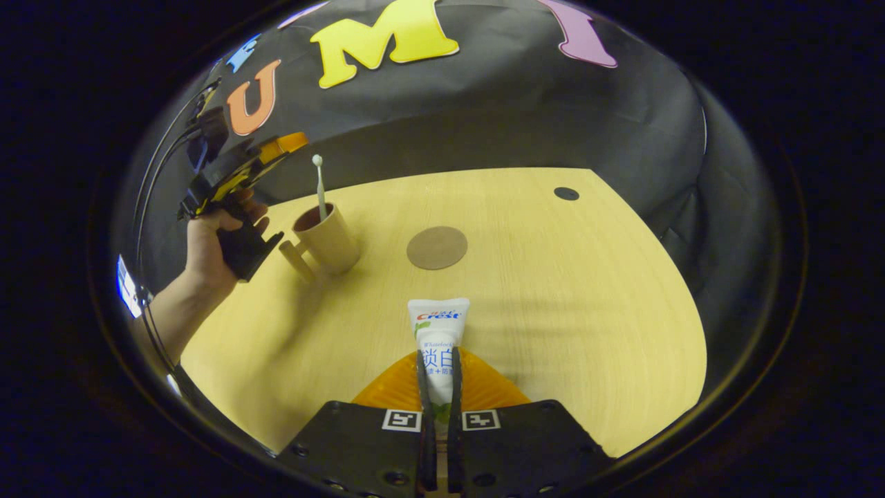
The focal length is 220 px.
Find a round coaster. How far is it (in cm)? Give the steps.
Pixel: (436, 247)
Endpoints: (407, 253), (467, 243)
Apparent size = √((467 − 407)² + (253 − 243)²) = 61 px
True size ≈ 9.3 cm
Distance from the camera = focal length × true size / apparent size = 220 × 9.3 / 61 = 33.5 cm
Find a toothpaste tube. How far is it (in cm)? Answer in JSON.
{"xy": [436, 336], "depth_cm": 14.0}
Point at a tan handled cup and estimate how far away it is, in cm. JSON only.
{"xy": [328, 239], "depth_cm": 28.0}
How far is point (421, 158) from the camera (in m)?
0.477
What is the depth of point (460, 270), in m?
0.294
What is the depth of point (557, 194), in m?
0.384
